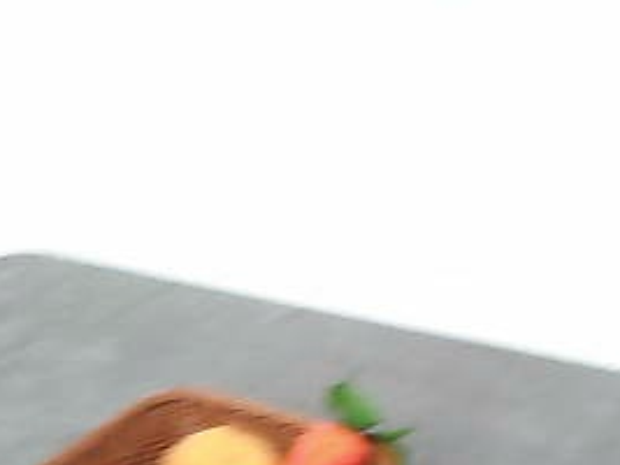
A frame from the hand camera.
Tell me how far into the scene pixel (73,210) sits, measured from the camera. Tell me briefly.
=> The camera is separated from pixel (73,210) by 107.6 centimeters.
Pixel (467,94) or pixel (200,110): which one is farther away from the camera? Tell me briefly.
=> Comparing pixel (200,110) and pixel (467,94), the more distant object is pixel (200,110).
Pick the nearer of pixel (191,461) and pixel (442,391). Tell me briefly.
=> Between pixel (191,461) and pixel (442,391), the one that comes first in depth is pixel (191,461).
Roughly how far is pixel (590,447) from pixel (467,94) in the actual scene? Tell me briefly.
=> The Euclidean distance from pixel (590,447) to pixel (467,94) measures 28.5 centimeters.
Range to pixel (590,447)? Tell me briefly.
=> The estimated depth of pixel (590,447) from the camera is 72.2 centimeters.
Determine whether pixel (477,363) is located at a distance greater than 50 centimeters from the camera. (yes/no)
=> Yes
